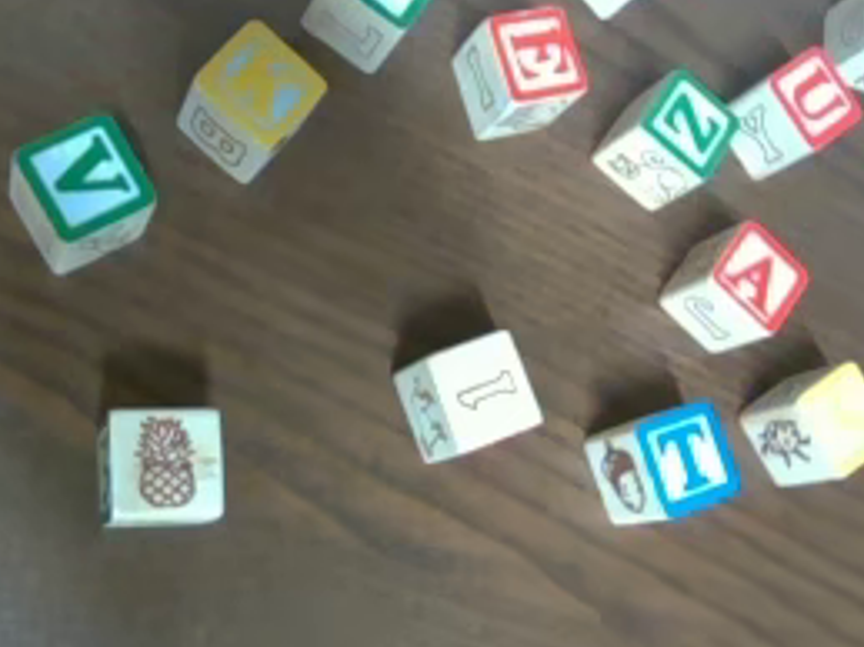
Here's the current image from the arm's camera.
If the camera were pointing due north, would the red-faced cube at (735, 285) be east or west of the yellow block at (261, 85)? East
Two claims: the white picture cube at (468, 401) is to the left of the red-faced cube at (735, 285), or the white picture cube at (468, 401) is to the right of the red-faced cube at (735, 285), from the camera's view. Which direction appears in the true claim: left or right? Left
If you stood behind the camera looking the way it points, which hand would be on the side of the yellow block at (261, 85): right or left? Left
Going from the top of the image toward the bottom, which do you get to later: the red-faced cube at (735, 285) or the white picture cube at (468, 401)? The white picture cube
